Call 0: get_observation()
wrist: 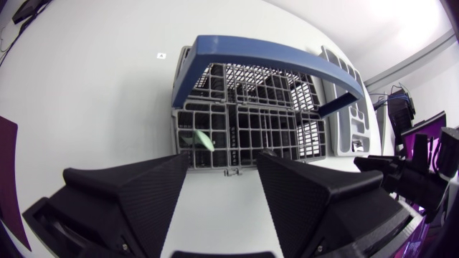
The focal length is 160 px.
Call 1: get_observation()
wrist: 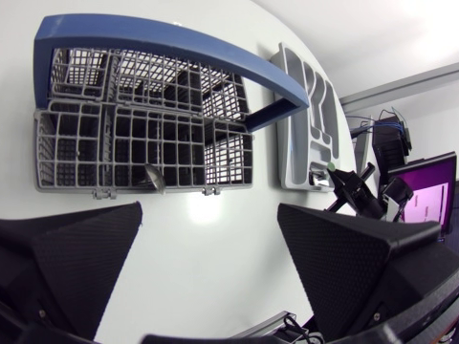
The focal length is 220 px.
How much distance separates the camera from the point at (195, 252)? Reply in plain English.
In this image, the depth of the point at (195, 252) is roughly 32.3 centimetres.
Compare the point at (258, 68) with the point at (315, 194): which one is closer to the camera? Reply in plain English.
Out of the point at (258, 68) and the point at (315, 194), closest to the camera is the point at (258, 68).
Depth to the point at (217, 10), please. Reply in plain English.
The distance from the camera to the point at (217, 10) is 41.9 centimetres.
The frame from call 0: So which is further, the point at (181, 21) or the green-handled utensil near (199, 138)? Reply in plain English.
Ranking the point at (181, 21) and the green-handled utensil near (199, 138) by depth, the farther comes out as the point at (181, 21).
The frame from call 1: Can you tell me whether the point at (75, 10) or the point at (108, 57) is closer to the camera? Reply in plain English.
Looking at the point at (75, 10) and the point at (108, 57), the camera sits closer to the point at (108, 57).
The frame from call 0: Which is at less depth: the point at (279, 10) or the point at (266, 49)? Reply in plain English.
Of the point at (279, 10) and the point at (266, 49), nearest the camera position is the point at (266, 49).
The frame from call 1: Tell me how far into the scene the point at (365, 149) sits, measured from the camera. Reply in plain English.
The point at (365, 149) is at a depth of 104.0 centimetres.
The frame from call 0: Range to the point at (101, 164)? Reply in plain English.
The distance from the camera to the point at (101, 164) is 21.0 centimetres.
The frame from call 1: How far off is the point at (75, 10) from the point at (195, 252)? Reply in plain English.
The actual distance between the point at (195, 252) and the point at (75, 10) is close to 45.4 centimetres.
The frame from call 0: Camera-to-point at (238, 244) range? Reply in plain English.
The depth at the point at (238, 244) is 24.1 centimetres.
